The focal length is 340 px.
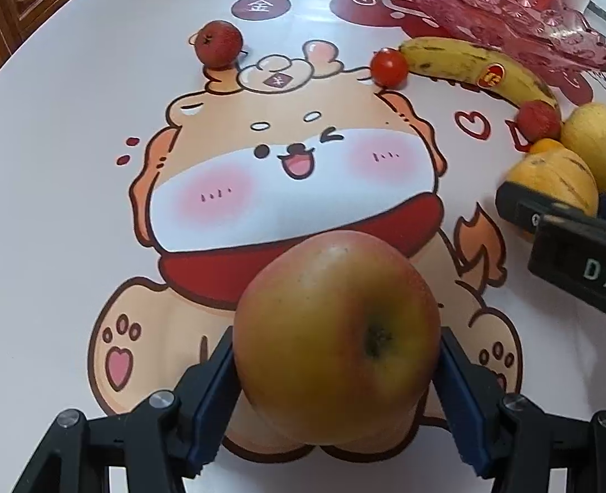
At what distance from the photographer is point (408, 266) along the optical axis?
9.3 cm

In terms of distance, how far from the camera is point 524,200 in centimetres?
13.0

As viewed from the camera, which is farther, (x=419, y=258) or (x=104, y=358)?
(x=419, y=258)

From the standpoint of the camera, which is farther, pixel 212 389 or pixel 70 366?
pixel 70 366

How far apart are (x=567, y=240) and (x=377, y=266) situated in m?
0.063

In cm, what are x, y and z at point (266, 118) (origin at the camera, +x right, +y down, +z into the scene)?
(-2.3, -7.6, 19.4)

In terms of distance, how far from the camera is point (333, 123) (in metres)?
0.195

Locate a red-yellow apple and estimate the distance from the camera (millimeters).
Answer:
[336, 338], 77 millimeters

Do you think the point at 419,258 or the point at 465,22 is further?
the point at 465,22

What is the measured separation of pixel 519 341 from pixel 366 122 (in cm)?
15.3

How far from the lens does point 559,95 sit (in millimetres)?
245

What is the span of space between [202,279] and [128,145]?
102 mm

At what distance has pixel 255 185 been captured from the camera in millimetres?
173

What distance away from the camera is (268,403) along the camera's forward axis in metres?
0.082

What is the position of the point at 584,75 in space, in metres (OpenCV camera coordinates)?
(0.348, -0.220, 0.281)

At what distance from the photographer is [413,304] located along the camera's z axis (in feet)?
0.289

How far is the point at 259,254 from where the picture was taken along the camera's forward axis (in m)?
0.157

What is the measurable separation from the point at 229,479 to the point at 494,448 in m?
0.106
